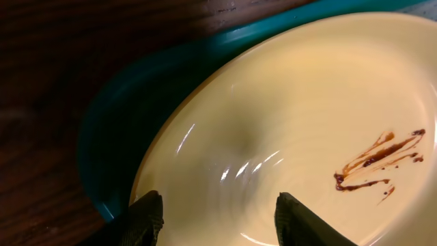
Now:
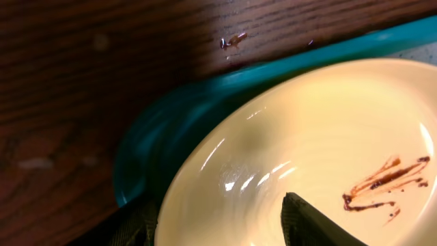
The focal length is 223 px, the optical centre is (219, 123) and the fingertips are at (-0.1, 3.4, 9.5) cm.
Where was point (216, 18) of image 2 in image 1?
out of view
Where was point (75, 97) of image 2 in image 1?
[66, 30]
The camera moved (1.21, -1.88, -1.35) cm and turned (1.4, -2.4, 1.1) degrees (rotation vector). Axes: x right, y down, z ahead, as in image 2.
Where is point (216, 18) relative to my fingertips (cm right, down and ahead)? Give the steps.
Match in image 1: out of view, so can't triangulate
Depth ≈ 9.1 cm
Right of the camera = (x − centre x) × depth / focal length = (216 − 219) × 9.1 / 223 = -0.1 cm
Down from the camera = (y − centre y) × depth / focal length = (18 − 123) × 9.1 / 223 = -4.3 cm
From the fingertips = (right, down, depth) − fingertips = (-0.1, -4.3, 9.1) − (-0.1, 3.4, 9.5) = (0.0, -7.7, -0.4) cm
Would the fingertips close on that exact spot? no
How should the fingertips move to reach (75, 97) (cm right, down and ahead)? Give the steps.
Match in image 1: (66, 30)
Lens distortion: small
With the camera's turn undone = (66, 30) rotated by (-1.4, 2.4, -1.1) degrees = (79, 41)
Shift in y = 41 − 97 = -56 px
Pixels from centre = 41 − 123 = -82 px
Depth = (focal length × move down − pixels from centre × move ahead) / shift = (223 × (-1.88) − (-82) × (-1.35)) / (-56) = (-419.24 − 110.7) / (-56) = -529.94 / (-56) = 9.5 cm
Right of the camera = (x − centre x) × depth / focal length = (75 − 219) × 9.5 / 223 = -6.1 cm
Down from the camera = (y − centre y) × depth / focal length = (97 − 123) × 9.5 / 223 = -1.1 cm
From the fingertips = (right, down, depth) − fingertips = (-6.1, -1.1, 9.5) − (-0.1, 3.4, 9.5) = (-6.0, -4.5, 0.0) cm
Would the fingertips close on that exact spot? no
